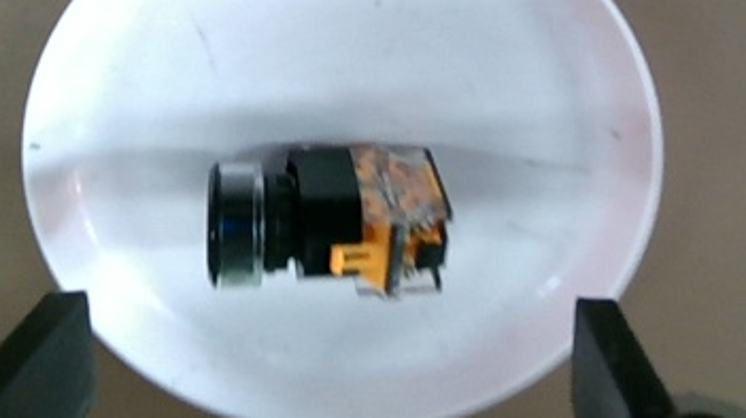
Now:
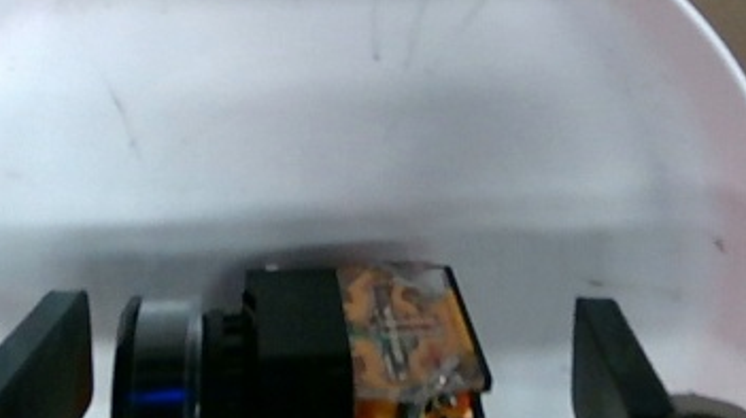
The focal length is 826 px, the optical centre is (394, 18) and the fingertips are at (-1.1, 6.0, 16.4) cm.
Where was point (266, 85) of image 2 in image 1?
[302, 22]
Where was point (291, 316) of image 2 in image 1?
[321, 176]
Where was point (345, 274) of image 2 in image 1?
[356, 152]
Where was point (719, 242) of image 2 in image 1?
[613, 133]
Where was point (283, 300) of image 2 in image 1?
[315, 166]
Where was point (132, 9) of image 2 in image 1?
out of view
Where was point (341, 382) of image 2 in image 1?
[353, 213]
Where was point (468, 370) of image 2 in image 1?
[437, 208]
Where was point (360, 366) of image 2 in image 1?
[366, 204]
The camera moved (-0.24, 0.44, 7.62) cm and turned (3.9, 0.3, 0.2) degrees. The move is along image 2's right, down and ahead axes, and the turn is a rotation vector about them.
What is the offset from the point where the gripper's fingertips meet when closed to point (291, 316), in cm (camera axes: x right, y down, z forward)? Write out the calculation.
Same point in image 1: (321, 176)
Lens distortion: small
With the camera's turn undone = (321, 176) rotated by (-3.9, -0.3, -0.2) degrees = (316, 236)
Shift in y = 236 - 316 = -80 px
Pixels from centre = 236 - 18 = 218 px
Depth = (focal length * move down - pixels from centre * move ahead) / shift = (826 * 0.44 - 218 * 7.62) / (-80) = (363.44 - 1661.16) / (-80) = -1297.72 / (-80) = 16.2 cm
Right of the camera = (x - centre x) * depth / focal length = (291 - 394) * 16.2 / 826 = -2.0 cm
Down from the camera = (y - centre y) * depth / focal length = (316 - 18) * 16.2 / 826 = 5.8 cm
From the fingertips = (right, down, depth) - fingertips = (-2.0, 5.8, 16.2) - (-1.1, 6.0, 16.4) = (-0.9, -0.2, -0.2) cm
Would closing now pinch that exact spot? yes
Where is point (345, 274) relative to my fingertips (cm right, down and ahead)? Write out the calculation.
Same point in image 1: (356, 152)
Lens distortion: small
With the camera's turn undone = (356, 152) rotated by (-3.9, -0.3, -0.2) degrees = (352, 211)
Shift in y = 211 - 274 = -63 px
Pixels from centre = 211 - 18 = 193 px
Depth = (focal length * move down - pixels from centre * move ahead) / shift = (826 * 0.44 - 193 * 7.62) / (-63) = (363.44 - 1470.66) / (-63) = -1107.22 / (-63) = 17.6 cm
Right of the camera = (x - centre x) * depth / focal length = (345 - 394) * 17.6 / 826 = -1.0 cm
Down from the camera = (y - centre y) * depth / focal length = (274 - 18) * 17.6 / 826 = 5.5 cm
From the fingertips = (right, down, depth) - fingertips = (-1.0, 5.5, 17.6) - (-1.1, 6.0, 16.4) = (0.1, -0.5, 1.2) cm
Would closing now pinch that exact spot? maybe
